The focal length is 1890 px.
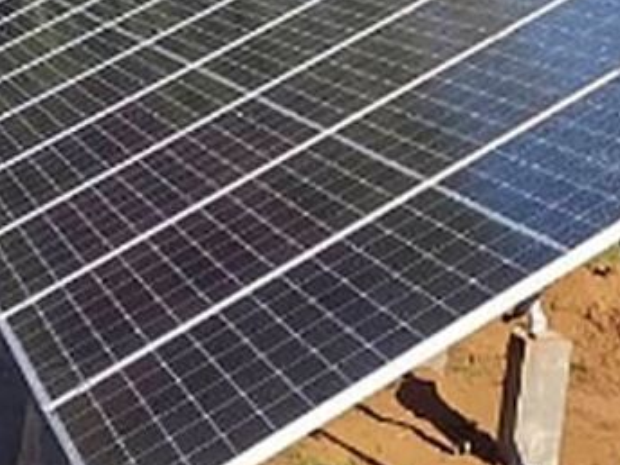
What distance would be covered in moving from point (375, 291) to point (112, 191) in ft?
7.58

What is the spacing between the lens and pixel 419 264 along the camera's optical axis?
18.7ft

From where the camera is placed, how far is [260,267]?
614cm

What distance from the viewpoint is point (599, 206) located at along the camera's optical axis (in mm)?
5542

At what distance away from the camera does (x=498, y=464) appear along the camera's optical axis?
9.32 metres

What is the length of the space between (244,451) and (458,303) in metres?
0.80

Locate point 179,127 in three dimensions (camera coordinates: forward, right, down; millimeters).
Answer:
(8238, -564, -457)

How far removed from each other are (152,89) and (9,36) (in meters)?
3.33

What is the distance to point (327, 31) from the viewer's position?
8.77m

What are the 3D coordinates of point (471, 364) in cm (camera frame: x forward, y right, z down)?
(1105, 94, 77)

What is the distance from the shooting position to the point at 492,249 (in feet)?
18.3

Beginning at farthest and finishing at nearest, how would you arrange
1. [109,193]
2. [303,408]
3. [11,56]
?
1. [11,56]
2. [109,193]
3. [303,408]

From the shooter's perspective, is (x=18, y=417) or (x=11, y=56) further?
(x=11, y=56)

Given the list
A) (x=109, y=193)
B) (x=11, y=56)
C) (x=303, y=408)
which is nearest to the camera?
(x=303, y=408)

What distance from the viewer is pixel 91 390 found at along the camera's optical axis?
576 cm

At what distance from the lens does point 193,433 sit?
5.16 m

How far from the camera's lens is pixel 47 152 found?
8.80 m

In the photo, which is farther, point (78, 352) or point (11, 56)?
point (11, 56)

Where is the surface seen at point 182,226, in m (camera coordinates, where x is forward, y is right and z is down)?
(6.86, -0.45, -0.02)

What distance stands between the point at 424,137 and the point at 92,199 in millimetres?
1616

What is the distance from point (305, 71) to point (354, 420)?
2.31 m

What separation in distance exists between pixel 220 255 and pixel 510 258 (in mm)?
1283

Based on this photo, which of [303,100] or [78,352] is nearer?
[78,352]
